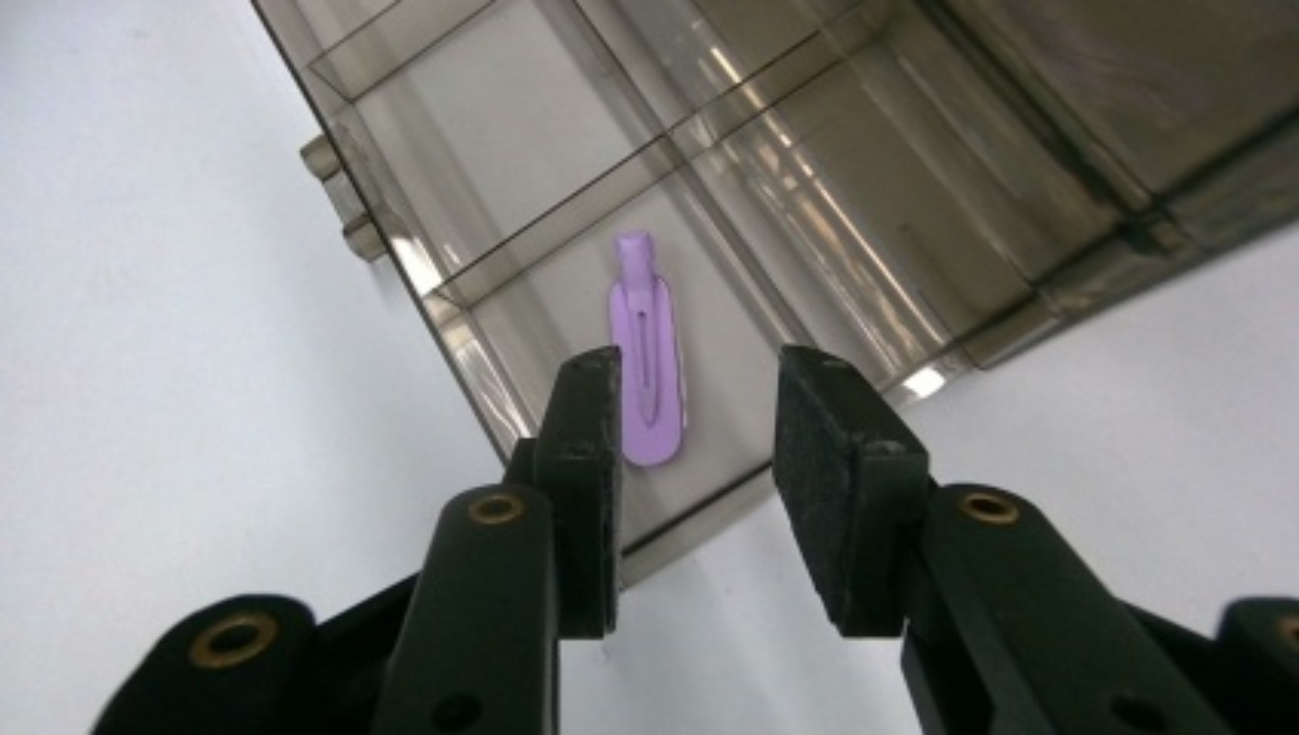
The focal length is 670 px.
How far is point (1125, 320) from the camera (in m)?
0.145
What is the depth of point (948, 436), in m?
0.147
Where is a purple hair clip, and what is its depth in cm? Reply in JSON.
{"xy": [647, 369], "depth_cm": 15.4}
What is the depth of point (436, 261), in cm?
17.1
